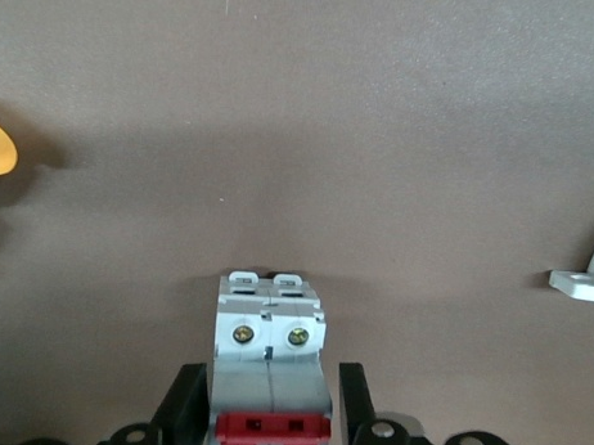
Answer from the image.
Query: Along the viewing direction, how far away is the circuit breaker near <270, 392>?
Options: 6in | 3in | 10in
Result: 6in
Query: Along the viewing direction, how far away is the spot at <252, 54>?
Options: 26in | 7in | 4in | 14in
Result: 7in
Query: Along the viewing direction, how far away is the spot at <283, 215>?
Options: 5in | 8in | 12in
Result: 8in
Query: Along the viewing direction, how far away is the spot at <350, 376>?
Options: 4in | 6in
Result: 6in
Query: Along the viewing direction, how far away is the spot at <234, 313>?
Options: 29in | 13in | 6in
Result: 6in
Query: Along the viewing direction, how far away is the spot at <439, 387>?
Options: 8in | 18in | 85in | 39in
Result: 8in
